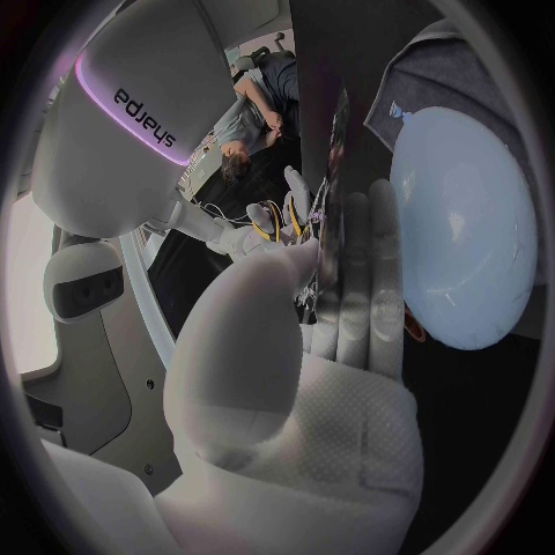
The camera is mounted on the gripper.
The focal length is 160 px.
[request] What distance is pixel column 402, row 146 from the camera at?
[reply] 102 millimeters
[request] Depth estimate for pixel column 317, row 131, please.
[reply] 342 millimeters
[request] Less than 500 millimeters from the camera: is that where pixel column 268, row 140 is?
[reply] No
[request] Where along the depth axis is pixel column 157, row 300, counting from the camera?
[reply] 1603 millimeters
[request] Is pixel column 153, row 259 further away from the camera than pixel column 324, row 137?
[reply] Yes
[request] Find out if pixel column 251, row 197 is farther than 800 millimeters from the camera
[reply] Yes
